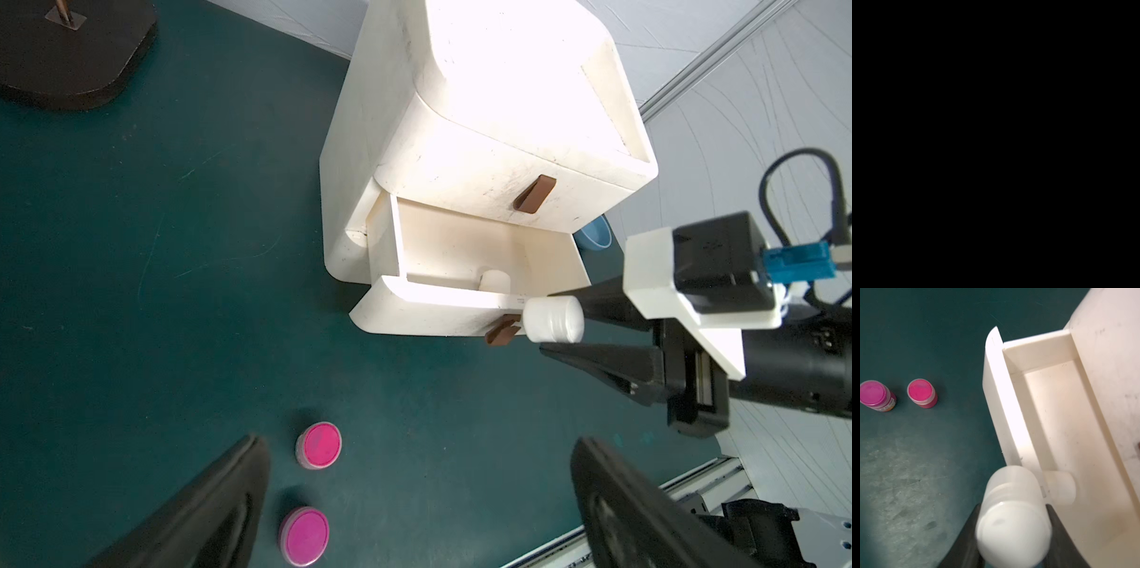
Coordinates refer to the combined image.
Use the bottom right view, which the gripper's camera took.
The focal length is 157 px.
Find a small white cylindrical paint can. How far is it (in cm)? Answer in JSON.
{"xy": [1012, 520], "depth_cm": 6.6}
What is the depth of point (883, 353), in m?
0.261
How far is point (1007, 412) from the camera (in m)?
0.128
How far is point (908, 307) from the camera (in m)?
0.285
